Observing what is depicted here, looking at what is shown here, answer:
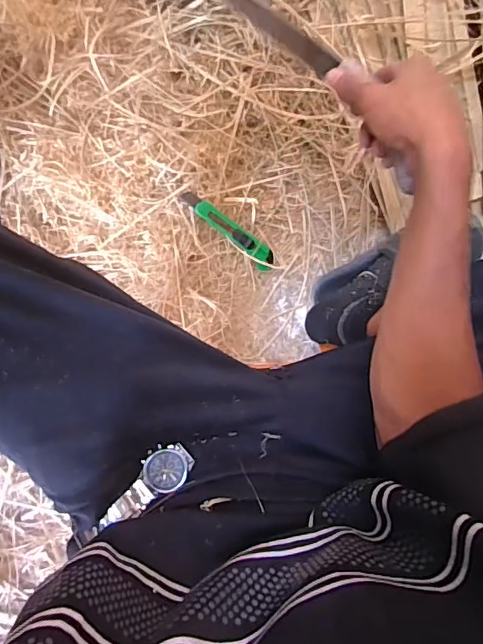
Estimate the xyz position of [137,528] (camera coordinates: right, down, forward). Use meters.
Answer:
(-0.079, 0.157, 0.365)

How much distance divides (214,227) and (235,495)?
0.418 metres

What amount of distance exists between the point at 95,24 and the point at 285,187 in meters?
0.334

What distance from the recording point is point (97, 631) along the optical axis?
27.3 cm

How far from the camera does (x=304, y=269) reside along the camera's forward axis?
0.751 meters

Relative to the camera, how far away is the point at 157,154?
684 millimetres

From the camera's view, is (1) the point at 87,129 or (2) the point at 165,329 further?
(1) the point at 87,129

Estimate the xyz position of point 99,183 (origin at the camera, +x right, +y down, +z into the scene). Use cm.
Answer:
(-20.8, -20.3, 70.7)

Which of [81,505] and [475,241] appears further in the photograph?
[475,241]

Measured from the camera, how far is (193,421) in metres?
0.400

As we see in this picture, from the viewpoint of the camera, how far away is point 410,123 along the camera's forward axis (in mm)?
345

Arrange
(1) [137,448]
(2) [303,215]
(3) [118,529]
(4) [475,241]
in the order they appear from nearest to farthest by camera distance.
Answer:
(3) [118,529] < (1) [137,448] < (4) [475,241] < (2) [303,215]

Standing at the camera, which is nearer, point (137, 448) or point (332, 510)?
point (332, 510)

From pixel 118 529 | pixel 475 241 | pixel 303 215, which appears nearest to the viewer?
pixel 118 529

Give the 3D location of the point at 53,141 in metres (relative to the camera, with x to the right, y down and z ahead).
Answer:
(-0.268, -0.258, 0.687)

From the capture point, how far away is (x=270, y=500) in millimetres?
388

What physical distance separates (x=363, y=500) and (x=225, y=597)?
0.387 feet

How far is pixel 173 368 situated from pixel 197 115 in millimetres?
419

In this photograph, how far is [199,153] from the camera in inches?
26.65

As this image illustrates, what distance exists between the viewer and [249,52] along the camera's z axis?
64.1 centimetres

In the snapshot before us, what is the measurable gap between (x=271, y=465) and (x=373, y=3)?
1.824ft

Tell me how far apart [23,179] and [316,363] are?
55.0 cm

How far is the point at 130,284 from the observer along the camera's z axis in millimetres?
743
